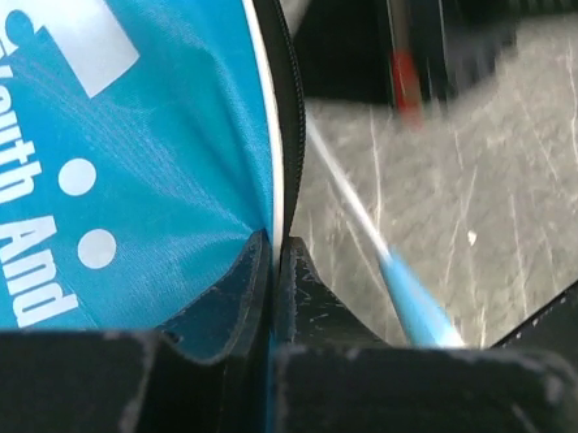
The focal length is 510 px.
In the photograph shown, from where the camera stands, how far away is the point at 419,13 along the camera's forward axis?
14.2 centimetres

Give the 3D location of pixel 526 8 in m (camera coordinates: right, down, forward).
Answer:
(0.064, -0.056, 0.132)

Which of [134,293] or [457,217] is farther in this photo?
[457,217]

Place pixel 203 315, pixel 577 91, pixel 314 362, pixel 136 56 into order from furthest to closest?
pixel 577 91 > pixel 136 56 > pixel 203 315 > pixel 314 362

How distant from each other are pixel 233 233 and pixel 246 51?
54mm

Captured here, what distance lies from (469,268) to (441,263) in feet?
0.082

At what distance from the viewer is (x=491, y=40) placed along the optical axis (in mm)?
150

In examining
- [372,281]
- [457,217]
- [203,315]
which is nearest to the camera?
[203,315]

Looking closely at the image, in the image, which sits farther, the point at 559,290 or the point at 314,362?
the point at 559,290

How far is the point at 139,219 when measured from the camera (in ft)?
0.553

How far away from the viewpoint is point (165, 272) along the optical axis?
0.166m

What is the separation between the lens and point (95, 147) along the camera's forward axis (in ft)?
0.561

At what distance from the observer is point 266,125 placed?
0.145m

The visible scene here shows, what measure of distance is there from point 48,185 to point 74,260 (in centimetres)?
2.8

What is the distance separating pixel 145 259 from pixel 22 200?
0.052m

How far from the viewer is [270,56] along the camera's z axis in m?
0.144

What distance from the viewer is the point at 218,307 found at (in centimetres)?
9.2

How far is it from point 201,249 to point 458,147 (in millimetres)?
265

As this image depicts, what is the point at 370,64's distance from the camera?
0.182 metres

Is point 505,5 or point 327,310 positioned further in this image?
point 505,5

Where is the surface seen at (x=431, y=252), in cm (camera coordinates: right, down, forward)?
(9.6, 2.4, 34.2)

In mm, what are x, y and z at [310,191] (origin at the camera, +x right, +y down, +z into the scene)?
(13, -15, 308)
